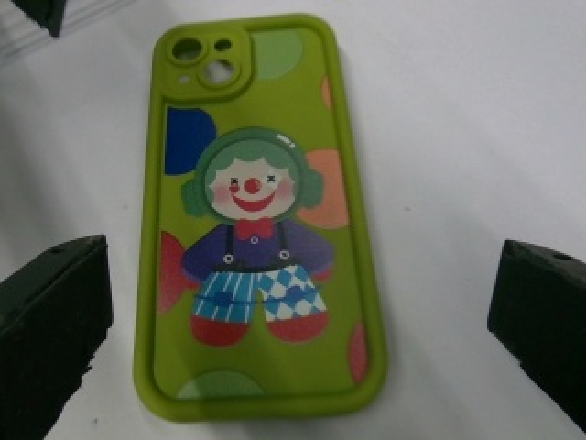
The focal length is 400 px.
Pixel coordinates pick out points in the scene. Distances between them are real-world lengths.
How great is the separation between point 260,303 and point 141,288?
38 millimetres

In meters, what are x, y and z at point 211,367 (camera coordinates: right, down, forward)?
(-0.024, 0.043, 0.116)

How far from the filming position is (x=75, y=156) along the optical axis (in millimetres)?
155

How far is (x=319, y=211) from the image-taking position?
134 millimetres

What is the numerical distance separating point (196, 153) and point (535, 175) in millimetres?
123

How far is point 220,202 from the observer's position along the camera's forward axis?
13.5 centimetres

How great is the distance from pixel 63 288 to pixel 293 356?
0.070 meters

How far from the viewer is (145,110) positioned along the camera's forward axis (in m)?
0.163

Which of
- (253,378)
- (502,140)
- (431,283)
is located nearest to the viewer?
(253,378)

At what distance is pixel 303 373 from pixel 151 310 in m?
0.050

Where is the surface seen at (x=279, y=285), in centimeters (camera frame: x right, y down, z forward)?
(-0.5, 2.0, 12.5)

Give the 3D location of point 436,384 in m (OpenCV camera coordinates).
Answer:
(0.043, 0.050, 0.125)

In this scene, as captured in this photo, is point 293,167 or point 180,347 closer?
point 180,347

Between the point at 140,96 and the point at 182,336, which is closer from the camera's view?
the point at 182,336

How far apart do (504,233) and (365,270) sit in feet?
0.178

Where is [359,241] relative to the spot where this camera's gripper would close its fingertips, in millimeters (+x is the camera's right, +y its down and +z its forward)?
(22, 0, 16)

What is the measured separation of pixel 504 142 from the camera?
0.157 m

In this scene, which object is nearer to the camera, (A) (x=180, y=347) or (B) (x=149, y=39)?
(A) (x=180, y=347)

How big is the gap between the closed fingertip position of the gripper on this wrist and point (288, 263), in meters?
0.016

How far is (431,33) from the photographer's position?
0.581 feet

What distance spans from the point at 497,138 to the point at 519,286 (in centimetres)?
9.1

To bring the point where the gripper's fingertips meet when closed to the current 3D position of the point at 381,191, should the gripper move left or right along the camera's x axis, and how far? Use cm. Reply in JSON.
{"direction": "right", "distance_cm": 3.3}

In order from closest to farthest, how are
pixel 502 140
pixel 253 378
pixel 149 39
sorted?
pixel 253 378 < pixel 502 140 < pixel 149 39

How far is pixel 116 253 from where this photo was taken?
5.51 inches

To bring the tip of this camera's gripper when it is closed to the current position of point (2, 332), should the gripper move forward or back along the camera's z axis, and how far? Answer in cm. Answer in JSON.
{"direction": "back", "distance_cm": 6.1}

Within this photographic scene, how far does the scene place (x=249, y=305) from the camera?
12.2cm

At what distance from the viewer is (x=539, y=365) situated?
0.266 ft
